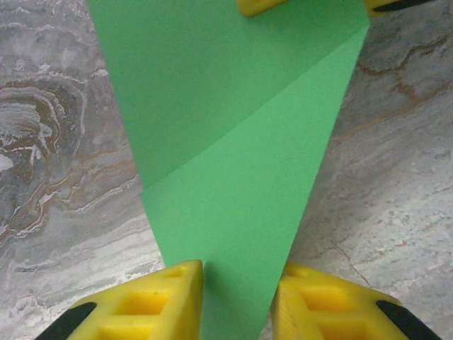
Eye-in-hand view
Could you tell me the side and height adjustment to line the gripper up with the paper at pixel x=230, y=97?
[a] left: 0 cm; down: 5 cm [b] left: 0 cm; up: 5 cm
[b] left: 0 cm; up: 5 cm

Is the paper still farther away than 2 cm along the line the tool tip is pointing?
[a] Yes [b] No
[a] Yes

